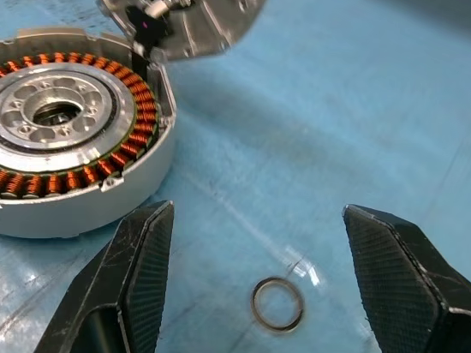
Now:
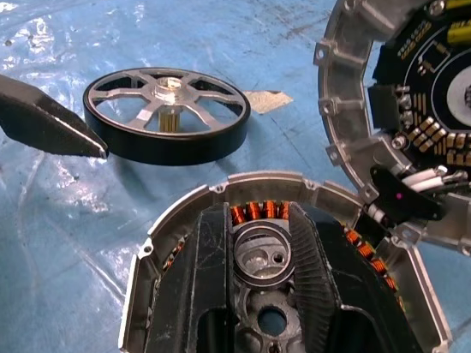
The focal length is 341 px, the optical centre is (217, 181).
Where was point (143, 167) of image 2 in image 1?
out of view
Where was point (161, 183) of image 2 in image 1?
out of view
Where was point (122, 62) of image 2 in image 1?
out of view
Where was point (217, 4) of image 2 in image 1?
out of view
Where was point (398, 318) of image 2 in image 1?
on the gripper
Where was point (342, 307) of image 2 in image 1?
on the gripper
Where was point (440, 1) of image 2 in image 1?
out of view
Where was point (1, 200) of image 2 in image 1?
out of view
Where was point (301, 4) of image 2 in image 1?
out of view
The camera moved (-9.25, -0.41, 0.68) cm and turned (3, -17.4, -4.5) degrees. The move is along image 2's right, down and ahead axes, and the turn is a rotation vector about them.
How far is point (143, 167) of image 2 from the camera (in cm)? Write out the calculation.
Same point in image 1: out of view, so can't triangulate
Depth by eye ≈ 18.0 cm
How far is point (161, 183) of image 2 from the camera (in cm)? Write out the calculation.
Same point in image 1: out of view, so can't triangulate
Depth by eye ≈ 17.2 cm
